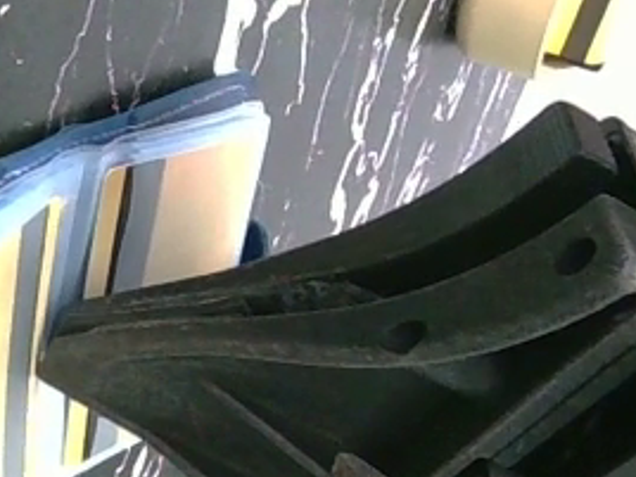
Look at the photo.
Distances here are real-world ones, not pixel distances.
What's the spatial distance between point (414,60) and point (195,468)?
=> 26.3 cm
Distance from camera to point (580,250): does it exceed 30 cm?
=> no
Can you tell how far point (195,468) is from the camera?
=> 20.3 cm
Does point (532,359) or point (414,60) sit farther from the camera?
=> point (414,60)
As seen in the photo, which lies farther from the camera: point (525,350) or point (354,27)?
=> point (354,27)
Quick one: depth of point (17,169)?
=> 17.0 cm
